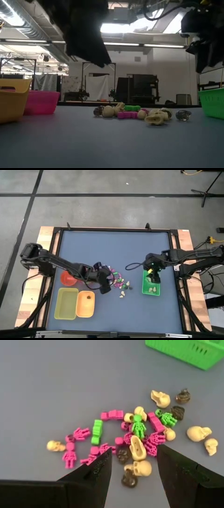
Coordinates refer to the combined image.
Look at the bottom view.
**Question:** Please check if the Halloween trinkets at (137, 438)'s width goes beyond 7 mm. Return JSON.
**Answer:** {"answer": true}

**Question:** camera to the cream skull at (142, 468) distance pls
In mm, please. Return JSON.
**Answer:** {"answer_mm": 189}

**Question:** how long is the thing, the Halloween trinkets at (137, 438)
In mm, please. Return JSON.
**Answer:** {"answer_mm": 33}

**Question:** Please compute the straight-line distance between the Halloween trinkets at (137, 438) and the cream skull at (142, 468). In mm, please. Return JSON.
**Answer:** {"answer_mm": 38}

**Question:** What distance is the Halloween trinkets at (137, 438) from the camera at, in mm? Return JSON.
**Answer:** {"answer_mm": 196}

